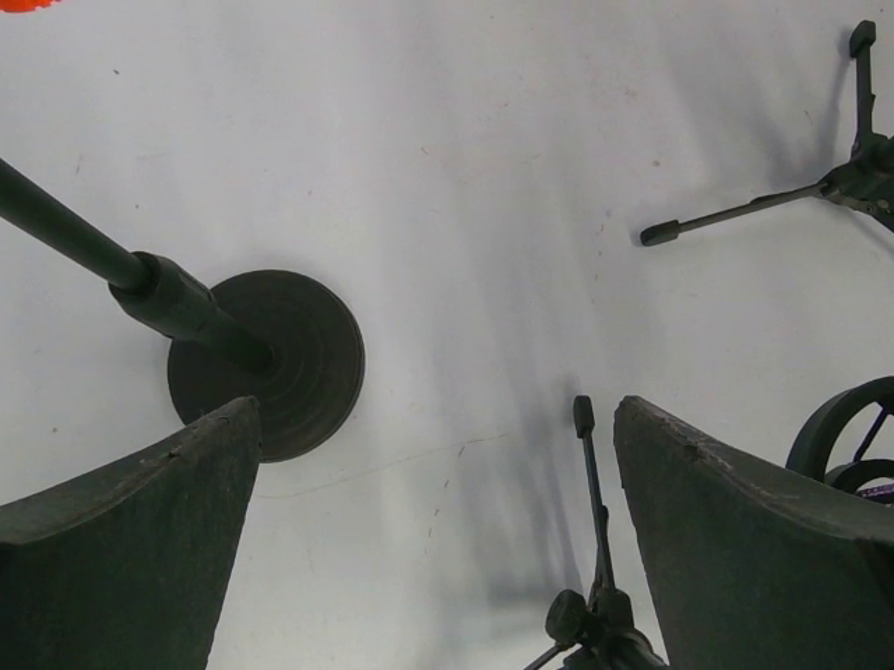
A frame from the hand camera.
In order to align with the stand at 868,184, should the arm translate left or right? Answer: right
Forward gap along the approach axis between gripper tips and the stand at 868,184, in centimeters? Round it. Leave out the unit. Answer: 19
